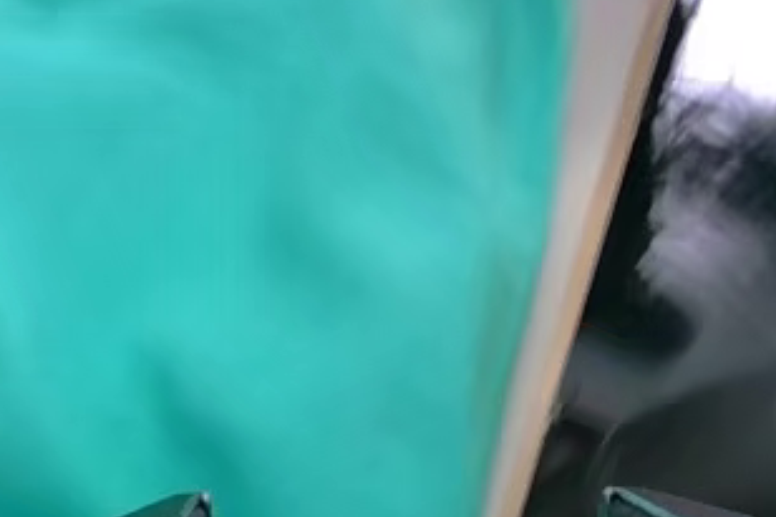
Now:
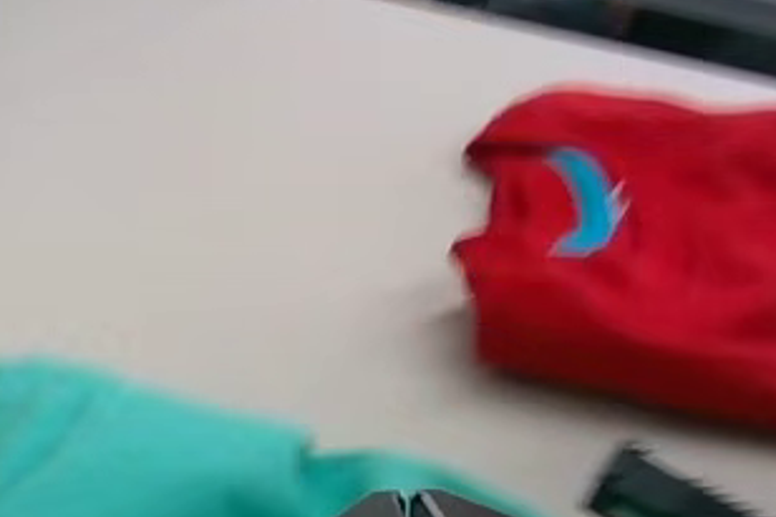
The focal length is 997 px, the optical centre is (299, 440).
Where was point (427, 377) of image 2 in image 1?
out of view
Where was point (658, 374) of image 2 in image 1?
out of view
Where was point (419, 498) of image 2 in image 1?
on the gripper
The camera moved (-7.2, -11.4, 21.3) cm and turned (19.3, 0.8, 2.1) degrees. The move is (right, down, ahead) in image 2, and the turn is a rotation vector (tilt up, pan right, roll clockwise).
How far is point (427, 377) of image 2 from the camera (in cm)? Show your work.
In image 1: out of view, so can't triangulate
Estimated depth ≈ 26.0 cm
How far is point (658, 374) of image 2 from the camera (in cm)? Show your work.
In image 1: out of view, so can't triangulate
Estimated depth ≈ 25.4 cm
